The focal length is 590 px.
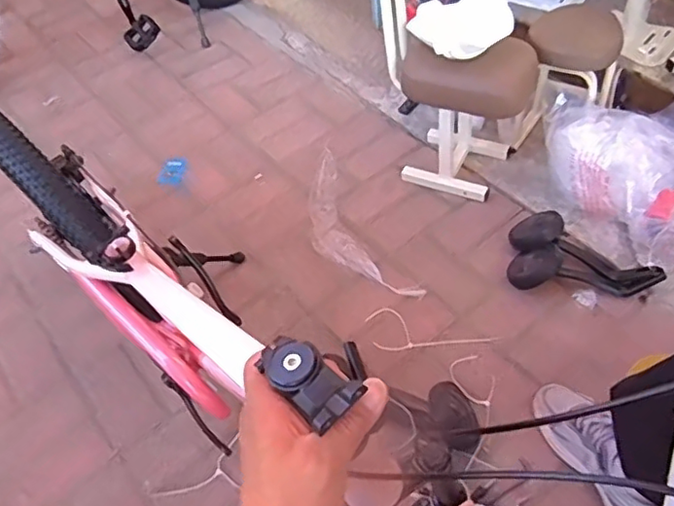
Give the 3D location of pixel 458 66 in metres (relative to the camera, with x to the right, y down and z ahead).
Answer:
(0.224, -0.342, 1.078)

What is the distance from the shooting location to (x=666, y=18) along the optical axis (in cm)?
140.6

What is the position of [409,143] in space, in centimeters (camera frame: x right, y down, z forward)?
(17.5, -26.1, 140.9)

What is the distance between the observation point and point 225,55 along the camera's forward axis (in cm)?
171.0

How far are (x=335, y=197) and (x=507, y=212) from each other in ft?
1.23

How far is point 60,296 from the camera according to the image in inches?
48.03

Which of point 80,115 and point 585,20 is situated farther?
point 80,115

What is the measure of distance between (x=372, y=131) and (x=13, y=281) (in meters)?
0.85

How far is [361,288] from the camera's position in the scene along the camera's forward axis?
3.793 feet

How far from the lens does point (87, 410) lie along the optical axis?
1069mm

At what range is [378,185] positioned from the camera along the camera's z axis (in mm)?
1330

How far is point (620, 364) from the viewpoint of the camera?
99.2 centimetres

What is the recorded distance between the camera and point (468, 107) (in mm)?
1115

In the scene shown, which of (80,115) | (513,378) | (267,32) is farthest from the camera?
(267,32)

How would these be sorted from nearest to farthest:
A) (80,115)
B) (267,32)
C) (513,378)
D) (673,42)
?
(513,378) < (673,42) < (80,115) < (267,32)

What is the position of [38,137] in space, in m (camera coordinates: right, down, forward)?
(-0.735, -0.284, 1.498)

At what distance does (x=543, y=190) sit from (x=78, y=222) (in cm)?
92.0

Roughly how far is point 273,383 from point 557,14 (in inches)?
44.81

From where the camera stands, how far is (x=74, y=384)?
1097mm

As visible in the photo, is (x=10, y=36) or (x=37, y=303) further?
(x=10, y=36)

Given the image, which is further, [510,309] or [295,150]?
[295,150]

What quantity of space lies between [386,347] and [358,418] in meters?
0.73

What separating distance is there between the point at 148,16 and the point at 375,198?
3.040ft
